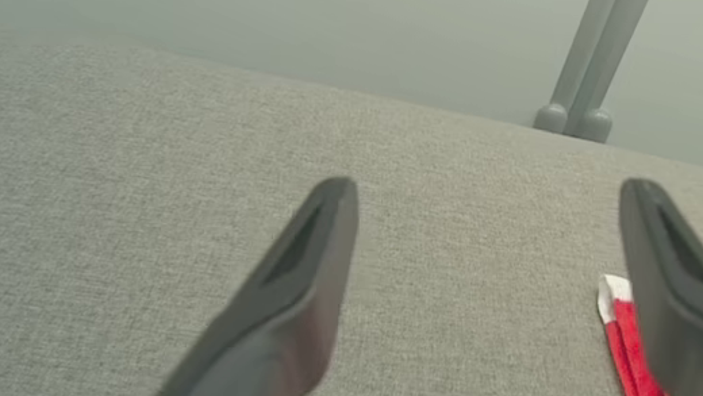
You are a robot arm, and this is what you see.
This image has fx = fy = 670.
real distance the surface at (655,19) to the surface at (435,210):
0.515 metres
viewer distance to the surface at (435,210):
0.325 metres
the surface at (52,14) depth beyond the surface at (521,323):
0.437 metres
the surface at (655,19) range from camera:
0.689 metres
